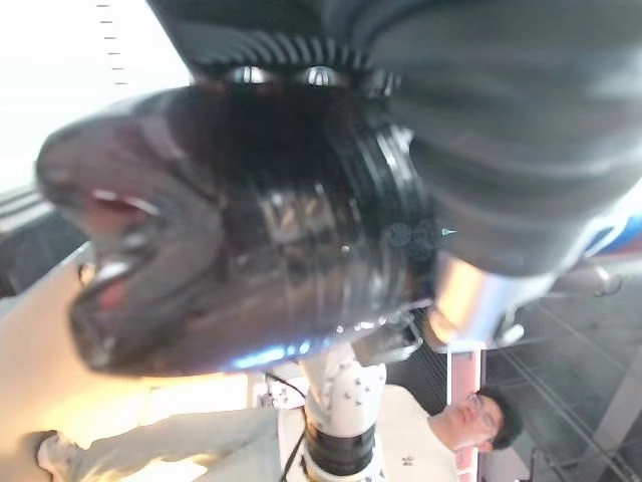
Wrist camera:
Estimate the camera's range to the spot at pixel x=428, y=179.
7.1 cm
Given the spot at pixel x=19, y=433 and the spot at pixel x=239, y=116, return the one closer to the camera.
The spot at pixel x=239, y=116
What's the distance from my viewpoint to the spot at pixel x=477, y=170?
6.3 cm
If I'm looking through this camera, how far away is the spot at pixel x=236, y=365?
9.0 cm
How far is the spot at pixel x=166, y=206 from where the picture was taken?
7.9 cm
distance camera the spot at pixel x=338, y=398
24.1 cm
